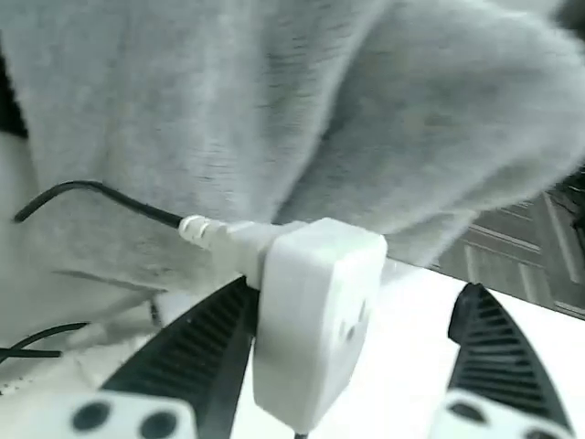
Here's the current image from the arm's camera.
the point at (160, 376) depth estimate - 8.5cm
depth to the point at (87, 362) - 27.2cm
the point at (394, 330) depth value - 35.8cm
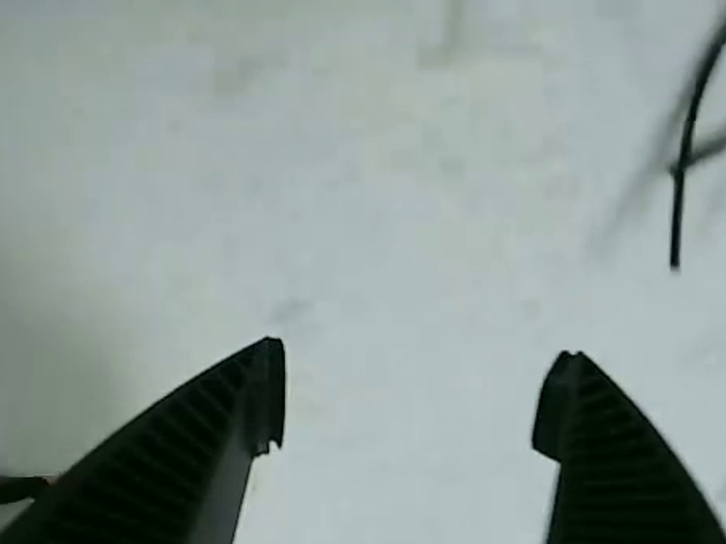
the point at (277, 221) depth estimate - 24.9cm
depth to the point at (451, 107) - 25.8cm
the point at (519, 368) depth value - 28.1cm
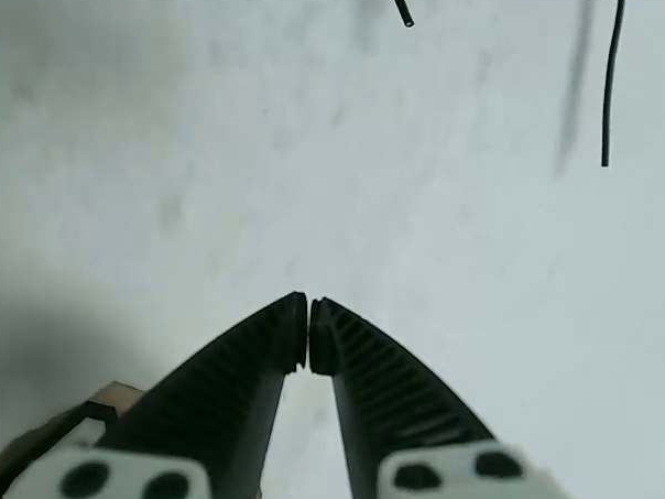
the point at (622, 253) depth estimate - 28.9cm
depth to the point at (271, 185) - 24.4cm
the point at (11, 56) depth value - 21.4cm
